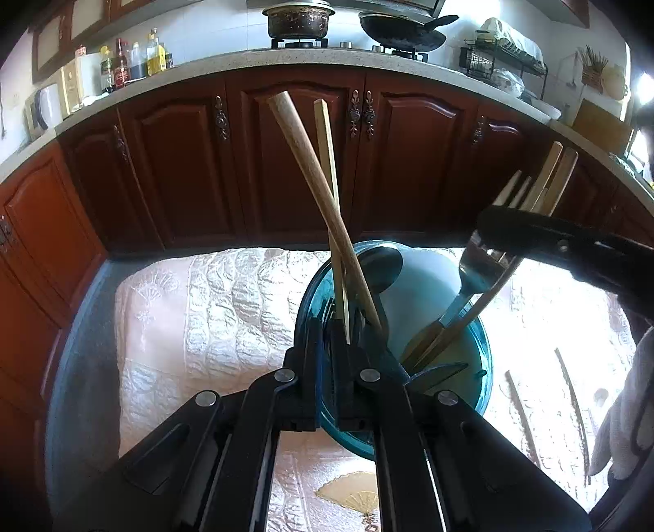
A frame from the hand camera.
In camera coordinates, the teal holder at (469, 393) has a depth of 12.1 cm.
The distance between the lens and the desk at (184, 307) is 22.2 cm.
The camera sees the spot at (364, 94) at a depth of 59.9 cm.
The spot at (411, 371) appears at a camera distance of 16.3 cm.
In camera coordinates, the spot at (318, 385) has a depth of 8.1 cm.
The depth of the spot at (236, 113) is 61.4 cm.
